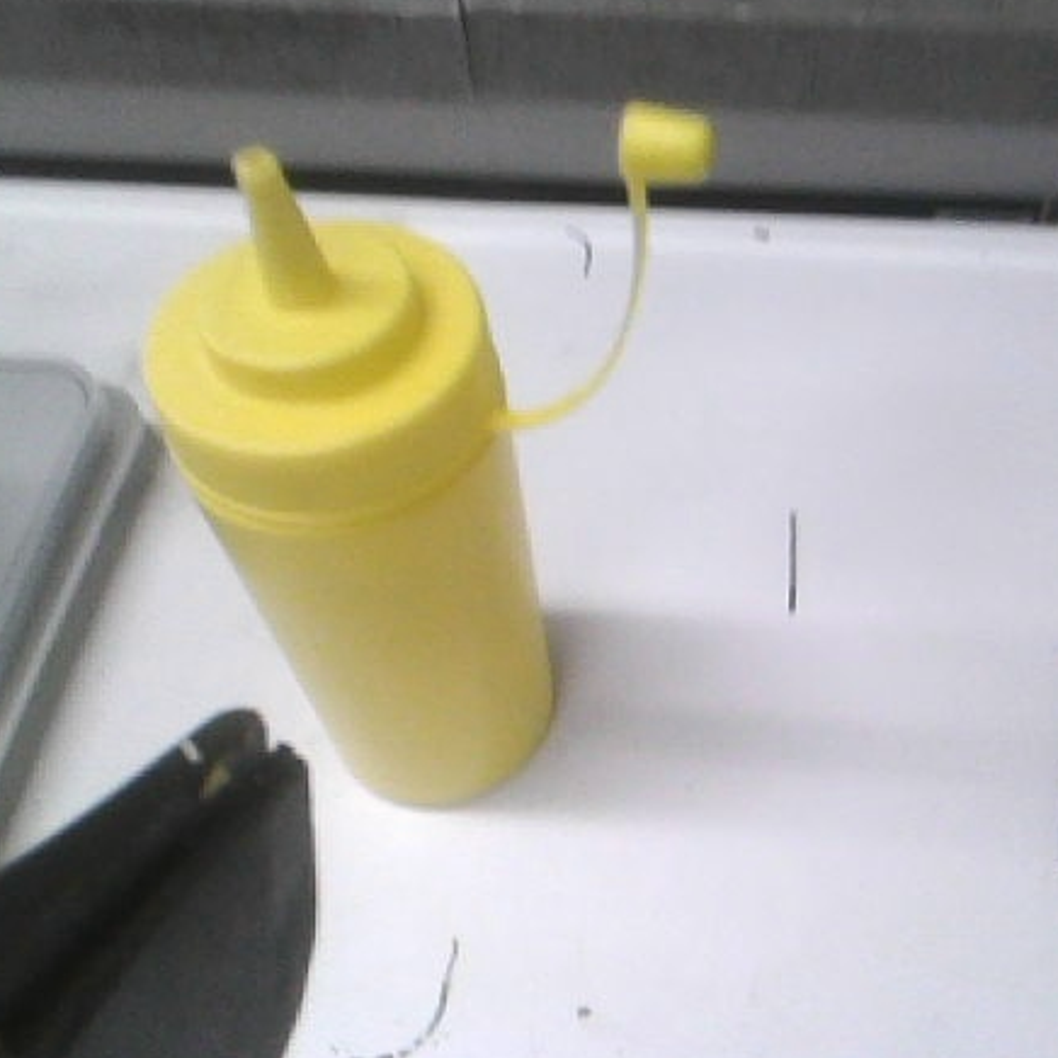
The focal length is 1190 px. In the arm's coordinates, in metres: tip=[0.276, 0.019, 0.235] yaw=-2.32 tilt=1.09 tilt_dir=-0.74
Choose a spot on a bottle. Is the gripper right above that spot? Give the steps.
Bottle: pixel (362, 515)
Spot straight below the gripper: below the image
Error right in the image ≈ -0.057 m
Error up in the image ≈ 0.081 m
Image right, in the arm's axes = (cos(yaw), sin(yaw)) = (cos(-2.32), sin(-2.32)) = (-0.681, -0.732)
Image up, in the arm's axes = (-sin(yaw), cos(yaw)) = (0.732, -0.681)
Move = error right × image right + error up × image up = -0.057 × (-0.681, -0.732) + 0.081 × (0.732, -0.681) = (0.098, -0.013) m
Target = tip + move = (0.276, 0.019) + (0.098, -0.013) = (0.374, 0.006) m
Length of the move = √(0.098² + (-0.013)²) = 0.099 m
Lined up (within 0.02 m)? 0.099 ≥ 0.02, so no
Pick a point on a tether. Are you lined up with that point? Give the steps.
Tether: pixel (666, 144)
Spot straight below the gripper: below the image
Error right in the image ≈ 0.000 m
Error up in the image ≈ 0.088 m
Image right, in the arm's axes = (cos(yaw), sin(yaw)) = (cos(-2.32), sin(-2.32)) = (-0.681, -0.732)
Image up, in the arm's axes = (-sin(yaw), cos(yaw)) = (0.732, -0.681)
Move = error right × image right + error up × image up = 0.000 × (-0.681, -0.732) + 0.088 × (0.732, -0.681) = (0.064, -0.060) m
Target = tip + move = (0.276, 0.019) + (0.064, -0.060) = (0.340, -0.041) m
Length of the move = √(0.064² + (-0.060)²) = 0.088 m
Lined up (within 0.02 m)? 0.088 ≥ 0.02, so no
